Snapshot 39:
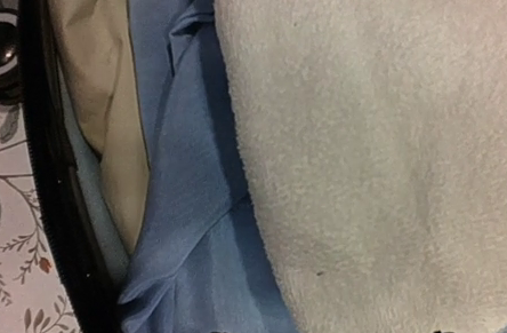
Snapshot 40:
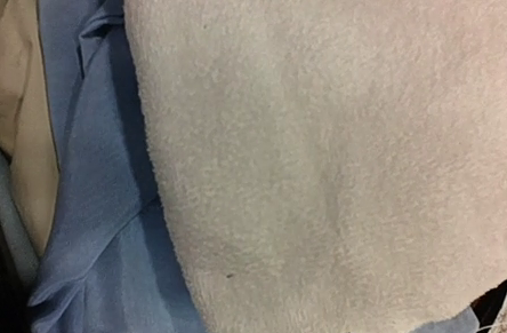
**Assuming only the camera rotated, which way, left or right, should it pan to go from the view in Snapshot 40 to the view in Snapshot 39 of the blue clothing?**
Left.

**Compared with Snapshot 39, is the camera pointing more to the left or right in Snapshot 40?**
Right.

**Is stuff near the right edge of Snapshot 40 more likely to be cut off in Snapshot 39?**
Yes.

